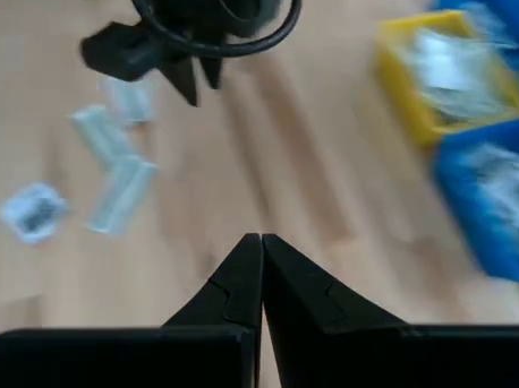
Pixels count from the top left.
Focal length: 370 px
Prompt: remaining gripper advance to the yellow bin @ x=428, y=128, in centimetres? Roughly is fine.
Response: 28 centimetres in the pointing direction.

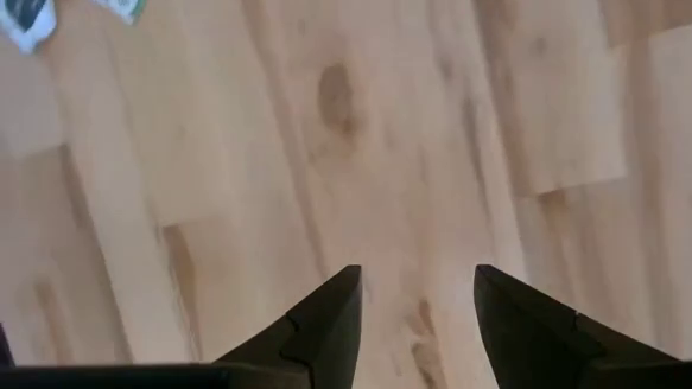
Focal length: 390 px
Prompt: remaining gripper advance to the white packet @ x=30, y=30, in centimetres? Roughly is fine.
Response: 12 centimetres in the pointing direction.

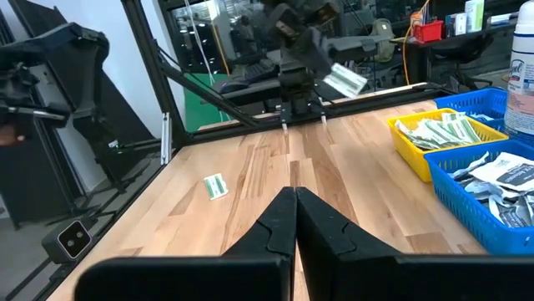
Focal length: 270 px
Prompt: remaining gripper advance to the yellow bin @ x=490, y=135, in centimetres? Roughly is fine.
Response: 26 centimetres in the pointing direction.

